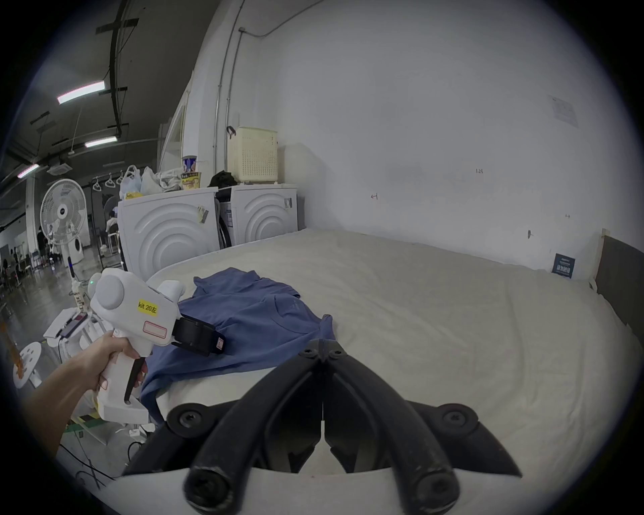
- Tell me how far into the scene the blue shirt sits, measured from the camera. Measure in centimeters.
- approx. 33.9 cm
